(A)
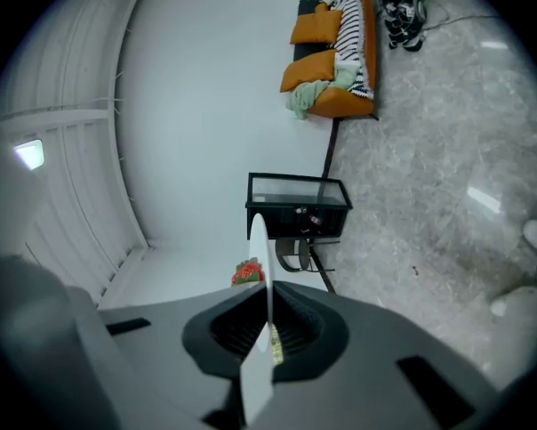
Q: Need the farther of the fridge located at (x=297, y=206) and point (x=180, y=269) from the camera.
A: point (x=180, y=269)
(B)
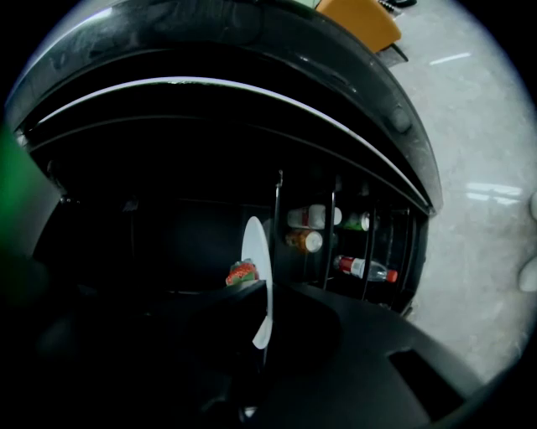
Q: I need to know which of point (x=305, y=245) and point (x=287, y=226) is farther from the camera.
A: point (x=287, y=226)
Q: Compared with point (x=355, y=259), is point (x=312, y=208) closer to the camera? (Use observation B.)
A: yes
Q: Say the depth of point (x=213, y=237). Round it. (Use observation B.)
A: about 32 cm
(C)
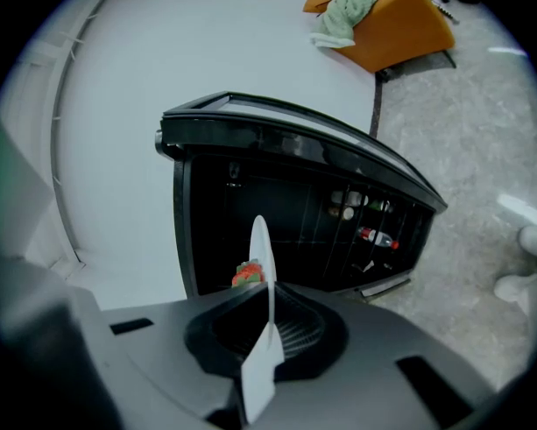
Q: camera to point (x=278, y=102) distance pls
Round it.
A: about 37 cm
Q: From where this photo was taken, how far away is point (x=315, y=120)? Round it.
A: about 40 cm
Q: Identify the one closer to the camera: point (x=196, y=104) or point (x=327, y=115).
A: point (x=196, y=104)
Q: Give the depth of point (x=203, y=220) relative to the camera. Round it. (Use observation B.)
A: about 32 cm
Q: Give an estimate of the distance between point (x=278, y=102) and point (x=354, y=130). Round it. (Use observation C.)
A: about 32 cm
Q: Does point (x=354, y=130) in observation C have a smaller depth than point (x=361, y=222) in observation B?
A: no
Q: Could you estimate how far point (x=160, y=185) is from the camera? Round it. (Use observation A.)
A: about 140 cm
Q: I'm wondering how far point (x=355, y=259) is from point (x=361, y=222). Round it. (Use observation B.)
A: about 12 cm
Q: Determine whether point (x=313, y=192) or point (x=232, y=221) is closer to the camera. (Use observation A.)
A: point (x=313, y=192)
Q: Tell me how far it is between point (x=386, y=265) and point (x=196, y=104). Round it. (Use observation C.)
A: about 84 cm
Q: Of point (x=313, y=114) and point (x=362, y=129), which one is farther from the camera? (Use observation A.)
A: point (x=313, y=114)
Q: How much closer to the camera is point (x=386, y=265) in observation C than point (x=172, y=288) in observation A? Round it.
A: 83 cm
